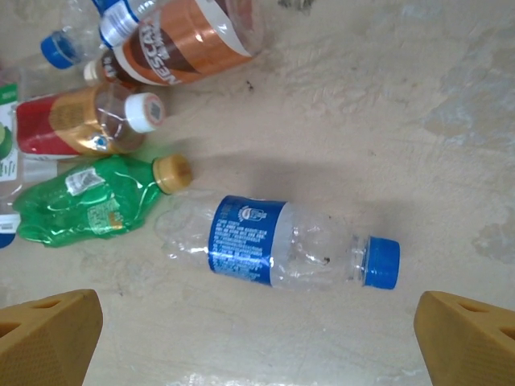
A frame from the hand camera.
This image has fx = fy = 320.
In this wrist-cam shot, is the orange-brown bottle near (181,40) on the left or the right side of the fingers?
left
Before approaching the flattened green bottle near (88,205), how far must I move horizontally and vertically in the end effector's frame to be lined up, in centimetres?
left: 14.4 / down: 5.8
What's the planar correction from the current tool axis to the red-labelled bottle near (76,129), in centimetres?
left: 14.4 / up: 0.5
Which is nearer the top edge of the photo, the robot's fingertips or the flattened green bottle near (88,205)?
the flattened green bottle near (88,205)
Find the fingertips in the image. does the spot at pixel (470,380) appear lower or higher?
lower
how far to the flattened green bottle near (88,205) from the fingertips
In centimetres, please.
22.4
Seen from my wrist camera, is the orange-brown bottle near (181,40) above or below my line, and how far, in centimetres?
up: 6.7
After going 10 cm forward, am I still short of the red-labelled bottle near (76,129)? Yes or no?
yes
